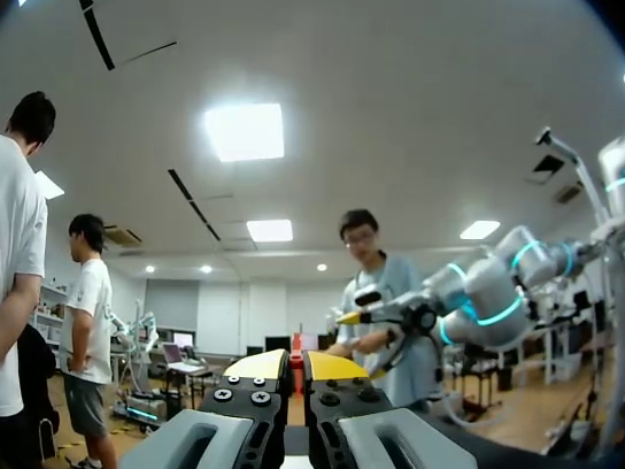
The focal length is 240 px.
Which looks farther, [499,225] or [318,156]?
[499,225]

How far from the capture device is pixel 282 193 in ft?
8.858

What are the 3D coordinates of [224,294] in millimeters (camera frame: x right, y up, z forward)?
(-1927, -1321, 5000)

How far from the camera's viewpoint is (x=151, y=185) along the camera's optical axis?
223.5cm

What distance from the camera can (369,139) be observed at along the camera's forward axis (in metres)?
2.022

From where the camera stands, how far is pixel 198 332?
4637 millimetres

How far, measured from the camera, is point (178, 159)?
1.982 m

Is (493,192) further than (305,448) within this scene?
Yes

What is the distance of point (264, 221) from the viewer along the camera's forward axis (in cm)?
320.8

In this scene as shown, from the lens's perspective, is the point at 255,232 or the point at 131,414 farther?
the point at 255,232

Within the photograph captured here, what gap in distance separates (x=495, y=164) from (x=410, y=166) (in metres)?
1.154

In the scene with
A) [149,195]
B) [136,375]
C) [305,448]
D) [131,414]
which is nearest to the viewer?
[305,448]

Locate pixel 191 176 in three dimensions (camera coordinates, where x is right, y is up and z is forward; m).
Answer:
(-1.231, 0.610, 2.230)

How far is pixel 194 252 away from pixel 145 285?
103.83 inches

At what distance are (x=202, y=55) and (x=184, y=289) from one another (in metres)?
5.111

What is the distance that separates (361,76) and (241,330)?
4884mm

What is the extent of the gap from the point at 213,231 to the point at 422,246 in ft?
11.818

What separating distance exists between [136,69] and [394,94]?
1906 mm

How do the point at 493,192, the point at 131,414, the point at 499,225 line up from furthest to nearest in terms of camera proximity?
the point at 499,225 > the point at 493,192 > the point at 131,414

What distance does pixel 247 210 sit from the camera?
9.647 feet

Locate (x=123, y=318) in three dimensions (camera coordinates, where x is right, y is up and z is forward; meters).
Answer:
(-4.190, -1.838, 3.972)

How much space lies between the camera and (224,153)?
1965mm

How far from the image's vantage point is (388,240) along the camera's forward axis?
3.987 meters
